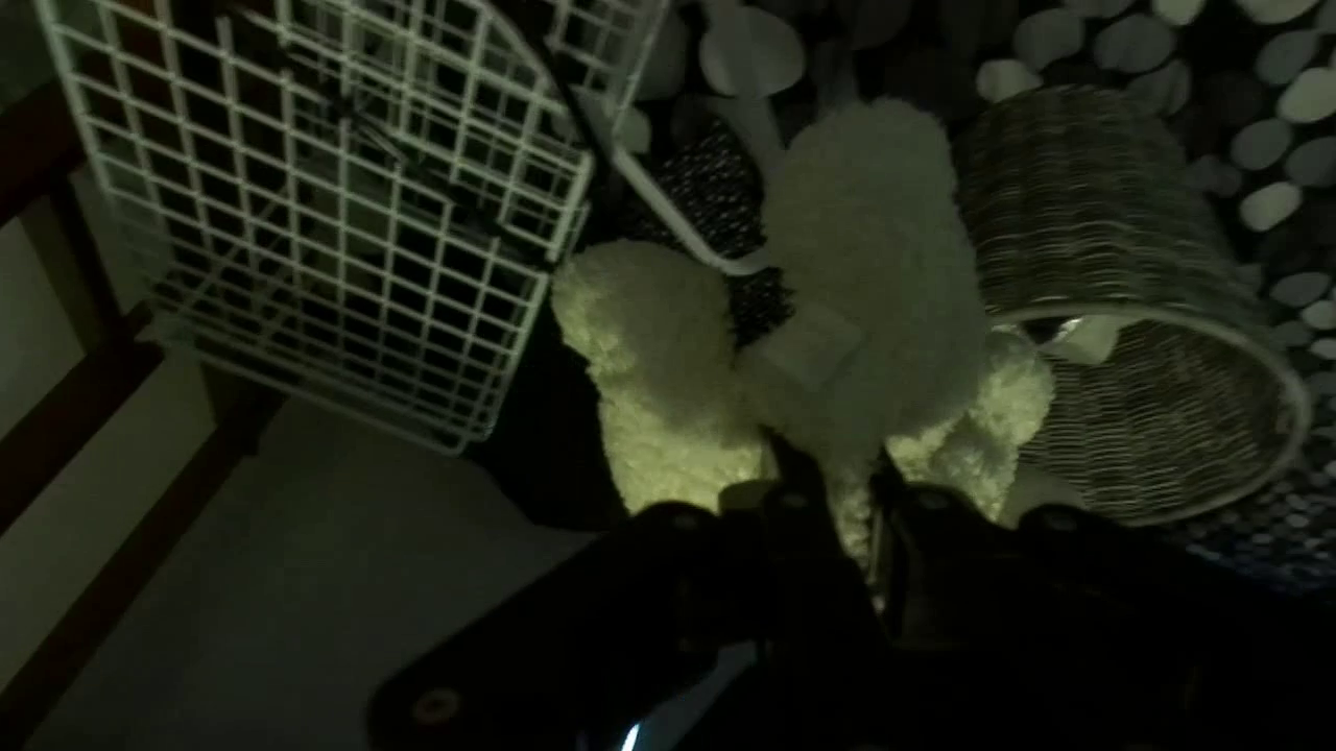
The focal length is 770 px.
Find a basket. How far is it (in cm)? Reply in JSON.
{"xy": [1086, 210], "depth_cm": 51.5}
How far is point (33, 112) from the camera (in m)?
0.692
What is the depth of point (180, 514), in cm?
118.8
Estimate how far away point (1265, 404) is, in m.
0.527
